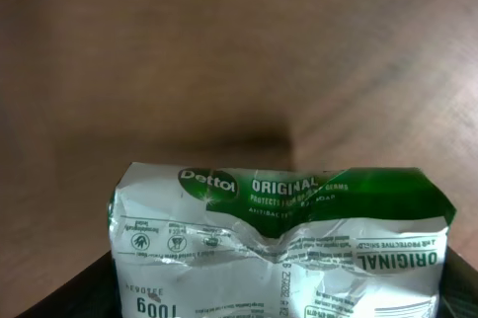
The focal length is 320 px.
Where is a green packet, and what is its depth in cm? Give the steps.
Location: (250, 246)
Opposite edges: (110, 243), (445, 247)
Apparent size = sqrt((445 - 110)^2 + (247 - 243)^2) = 335 px
True size: about 7.8 cm
Depth = focal length * true size / apparent size = 320 * 7.8 / 335 = 7.5 cm
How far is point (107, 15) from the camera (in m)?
0.121
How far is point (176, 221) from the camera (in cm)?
7.5
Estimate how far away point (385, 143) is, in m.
0.130
